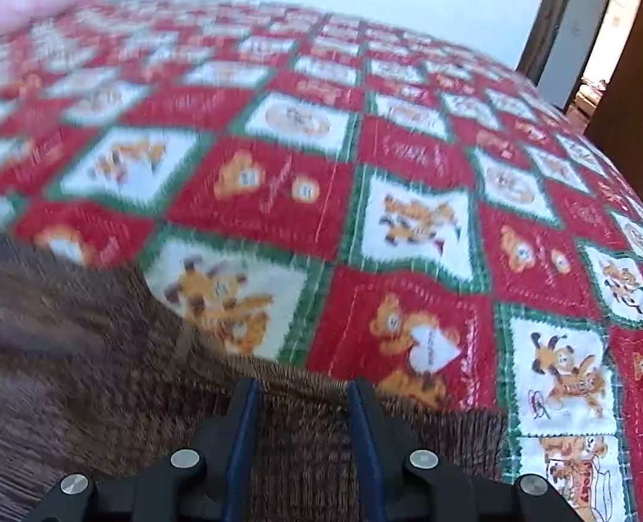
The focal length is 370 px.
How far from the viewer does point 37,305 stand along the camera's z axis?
0.428ft

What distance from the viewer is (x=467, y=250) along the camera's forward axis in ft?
0.752

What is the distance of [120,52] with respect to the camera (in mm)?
395

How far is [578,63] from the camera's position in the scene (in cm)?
269.7

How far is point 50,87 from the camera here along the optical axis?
0.300 metres

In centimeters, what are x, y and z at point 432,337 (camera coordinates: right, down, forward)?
(5.4, 3.7, 17.4)

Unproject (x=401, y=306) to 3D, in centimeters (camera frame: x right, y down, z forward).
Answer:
(4.0, 2.2, 18.4)

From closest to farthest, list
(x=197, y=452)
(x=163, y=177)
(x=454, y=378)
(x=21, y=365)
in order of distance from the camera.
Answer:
(x=197, y=452), (x=21, y=365), (x=454, y=378), (x=163, y=177)

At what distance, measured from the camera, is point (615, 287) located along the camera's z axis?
0.241 meters

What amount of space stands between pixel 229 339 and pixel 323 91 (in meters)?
0.303

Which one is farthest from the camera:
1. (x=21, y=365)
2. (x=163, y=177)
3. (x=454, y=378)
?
(x=163, y=177)

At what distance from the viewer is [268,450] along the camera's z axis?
0.115 metres

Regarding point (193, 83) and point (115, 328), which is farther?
point (193, 83)

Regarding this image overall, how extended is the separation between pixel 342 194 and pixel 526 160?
0.260 metres

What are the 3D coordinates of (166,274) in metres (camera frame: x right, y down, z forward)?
(-0.073, 0.006, 0.167)

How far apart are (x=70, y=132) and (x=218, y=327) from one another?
8.90 inches

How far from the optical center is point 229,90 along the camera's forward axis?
32.8cm

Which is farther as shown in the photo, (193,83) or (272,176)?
(193,83)

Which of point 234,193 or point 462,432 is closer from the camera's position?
point 462,432

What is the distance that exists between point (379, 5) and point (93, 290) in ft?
6.446

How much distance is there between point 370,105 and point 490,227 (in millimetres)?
188

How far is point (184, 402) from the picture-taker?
0.388ft

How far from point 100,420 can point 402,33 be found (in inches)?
36.77
